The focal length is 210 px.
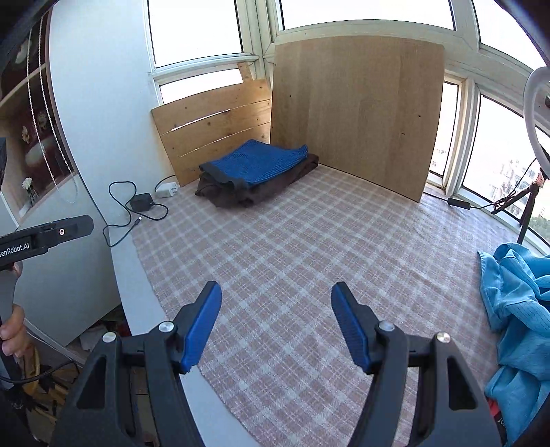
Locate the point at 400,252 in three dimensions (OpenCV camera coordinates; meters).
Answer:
(0.227, 0.042, 0.337)

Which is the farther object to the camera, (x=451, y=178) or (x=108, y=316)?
(x=108, y=316)

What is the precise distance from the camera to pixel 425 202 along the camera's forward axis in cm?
43.6

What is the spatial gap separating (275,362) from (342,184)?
0.445 meters

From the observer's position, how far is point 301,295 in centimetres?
30.5

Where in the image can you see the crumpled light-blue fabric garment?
[516, 309]

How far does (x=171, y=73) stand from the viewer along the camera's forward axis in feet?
1.527

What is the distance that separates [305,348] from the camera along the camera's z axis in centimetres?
24.3

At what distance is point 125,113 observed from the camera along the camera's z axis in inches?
17.07

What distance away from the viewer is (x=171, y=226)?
1.553ft

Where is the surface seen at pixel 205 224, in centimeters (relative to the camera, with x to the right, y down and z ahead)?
(-16.0, -1.1, 46.1)

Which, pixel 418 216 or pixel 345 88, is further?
pixel 345 88

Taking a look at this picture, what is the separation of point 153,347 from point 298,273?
288 mm

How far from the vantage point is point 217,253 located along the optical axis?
15.36 inches

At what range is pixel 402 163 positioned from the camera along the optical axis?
433 mm

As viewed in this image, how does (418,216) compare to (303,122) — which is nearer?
(418,216)

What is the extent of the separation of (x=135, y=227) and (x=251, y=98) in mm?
585

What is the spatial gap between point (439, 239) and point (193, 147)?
0.717 metres
